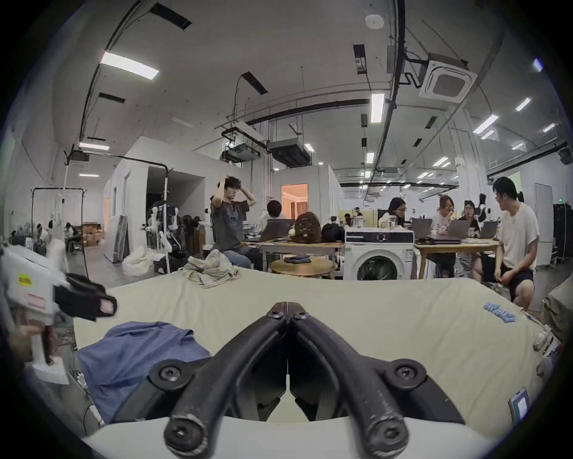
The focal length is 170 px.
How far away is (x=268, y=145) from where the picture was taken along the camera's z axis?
525.2 cm

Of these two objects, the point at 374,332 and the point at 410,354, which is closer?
the point at 410,354

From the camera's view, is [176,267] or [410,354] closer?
[410,354]

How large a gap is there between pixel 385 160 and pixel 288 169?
5.131m

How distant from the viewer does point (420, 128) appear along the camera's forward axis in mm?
5045

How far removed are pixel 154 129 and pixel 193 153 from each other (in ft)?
8.915

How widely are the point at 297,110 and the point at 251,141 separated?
9.535 feet

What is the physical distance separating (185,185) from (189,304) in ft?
18.230

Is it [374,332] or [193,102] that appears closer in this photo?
[374,332]

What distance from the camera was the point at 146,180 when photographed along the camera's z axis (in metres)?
3.025

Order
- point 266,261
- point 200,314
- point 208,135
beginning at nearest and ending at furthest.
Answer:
1. point 200,314
2. point 266,261
3. point 208,135

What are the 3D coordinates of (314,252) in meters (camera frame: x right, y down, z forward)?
(0.257, 0.206, 1.522)

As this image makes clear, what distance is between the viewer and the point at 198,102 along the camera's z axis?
14.320 ft

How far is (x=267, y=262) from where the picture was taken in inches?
75.34

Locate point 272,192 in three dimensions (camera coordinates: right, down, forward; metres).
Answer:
(-0.539, -1.491, 6.651)

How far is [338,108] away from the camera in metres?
5.046

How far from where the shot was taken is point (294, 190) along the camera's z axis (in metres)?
6.563

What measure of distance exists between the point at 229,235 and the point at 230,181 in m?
0.576

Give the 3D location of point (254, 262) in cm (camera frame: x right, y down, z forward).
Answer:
(-36.2, 37.1, 189.5)

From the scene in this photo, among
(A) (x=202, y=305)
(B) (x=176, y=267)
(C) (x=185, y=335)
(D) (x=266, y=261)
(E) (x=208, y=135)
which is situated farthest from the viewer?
(E) (x=208, y=135)

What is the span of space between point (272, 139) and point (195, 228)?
4.356 meters

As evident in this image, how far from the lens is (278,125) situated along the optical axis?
244.42 inches

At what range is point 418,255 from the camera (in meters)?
1.097
